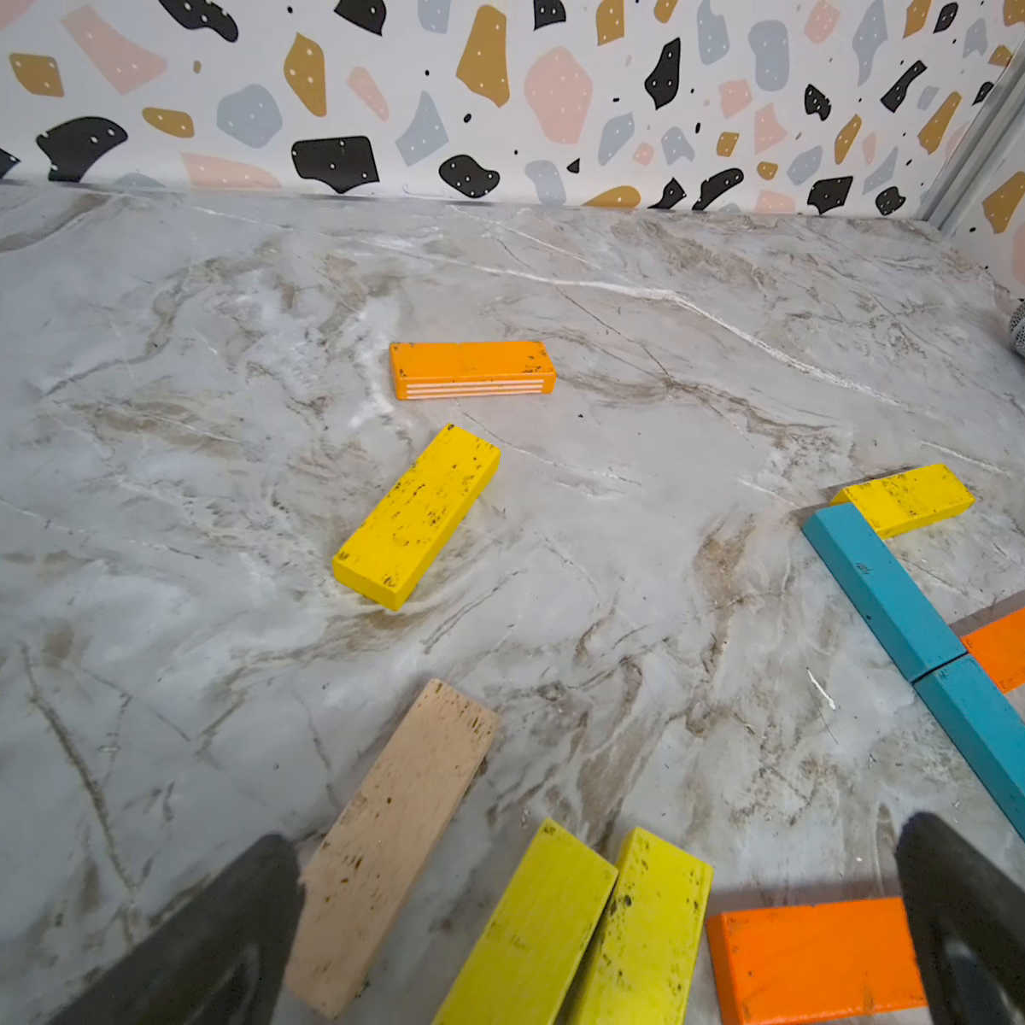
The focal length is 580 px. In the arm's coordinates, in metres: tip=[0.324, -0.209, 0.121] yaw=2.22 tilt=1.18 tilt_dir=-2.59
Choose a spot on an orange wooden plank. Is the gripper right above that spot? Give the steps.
Orange wooden plank: pixel (805, 957)
Spot straight below the gripper: (500, 941)
Error right in the image: about 0.099 m
Error up in the image: about -0.002 m
Image right, in the arm's axes = (cos(yaw), sin(yaw)) = (cos(2.22), sin(2.22)) = (-0.605, 0.797)
Image up, in the arm's axes = (-sin(yaw), cos(yaw)) = (-0.797, -0.605)
Move = error right * image right + error up * image up = 0.099 * (-0.605, 0.797) + (-0.002) * (-0.797, -0.605) = (-0.058, 0.080) m
Target = tip + move = (0.324, -0.209) + (-0.058, 0.080) = (0.266, -0.129) m
Distance to move = sqrt((-0.058)^2 + 0.080^2) = 0.099 m
Lined up (within 0.02 m)? 0.099 >= 0.02, so no
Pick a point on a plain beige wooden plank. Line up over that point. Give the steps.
Plain beige wooden plank: pixel (387, 842)
Spot straight below the gripper: (500, 941)
Error right in the image: about -0.036 m
Error up in the image: about 0.022 m
Image right, in the arm's axes = (cos(yaw), sin(yaw)) = (cos(2.22), sin(2.22)) = (-0.605, 0.797)
Image up, in the arm's axes = (-sin(yaw), cos(yaw)) = (-0.797, -0.605)
Move = error right * image right + error up * image up = -0.036 * (-0.605, 0.797) + 0.022 * (-0.797, -0.605) = (0.004, -0.042) m
Target = tip + move = (0.324, -0.209) + (0.004, -0.042) = (0.328, -0.251) m
Distance to move = sqrt(0.004^2 + (-0.042)^2) = 0.042 m
Already lined up (within 0.02 m)? 0.042 >= 0.02, so no
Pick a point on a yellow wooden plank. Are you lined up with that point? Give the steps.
Yellow wooden plank: pixel (645, 922)
Spot straight below the gripper: (500, 941)
Error right in the image: about 0.045 m
Error up in the image: about 0.005 m
Image right, in the arm's axes = (cos(yaw), sin(yaw)) = (cos(2.22), sin(2.22)) = (-0.605, 0.797)
Image up, in the arm's axes = (-sin(yaw), cos(yaw)) = (-0.797, -0.605)
Move = error right * image right + error up * image up = 0.045 * (-0.605, 0.797) + 0.005 * (-0.797, -0.605) = (-0.031, 0.033) m
Target = tip + move = (0.324, -0.209) + (-0.031, 0.033) = (0.293, -0.176) m
Distance to move = sqrt((-0.031)^2 + 0.033^2) = 0.045 m
Lined up (within 0.02 m)? 0.045 >= 0.02, so no
